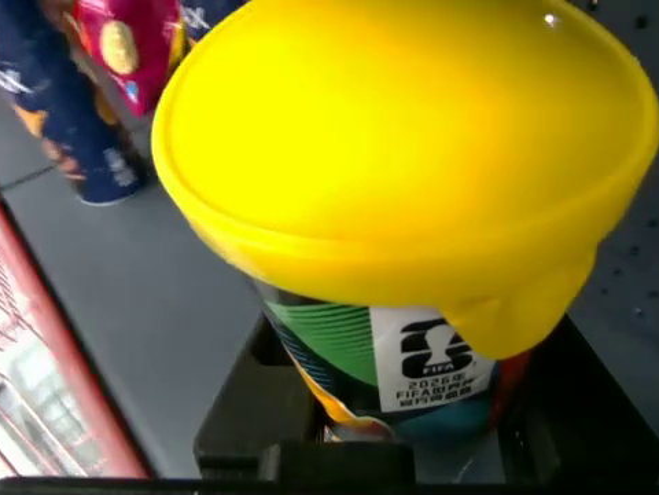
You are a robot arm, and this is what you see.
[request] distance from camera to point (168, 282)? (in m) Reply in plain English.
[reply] Relative to the camera, point (168, 282) sits at a depth of 0.364 meters.
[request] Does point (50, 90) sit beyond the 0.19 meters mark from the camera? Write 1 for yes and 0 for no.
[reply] 1
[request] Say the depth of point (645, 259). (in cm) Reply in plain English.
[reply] Point (645, 259) appears at a camera distance of 26.7 centimeters.
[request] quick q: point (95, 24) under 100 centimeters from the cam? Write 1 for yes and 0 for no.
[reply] 1
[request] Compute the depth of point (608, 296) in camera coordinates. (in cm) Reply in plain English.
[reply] From the viewpoint of this photo, point (608, 296) is 30.3 centimeters away.
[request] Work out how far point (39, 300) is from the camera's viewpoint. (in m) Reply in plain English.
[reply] Point (39, 300) lies at roughly 0.369 meters from the camera.
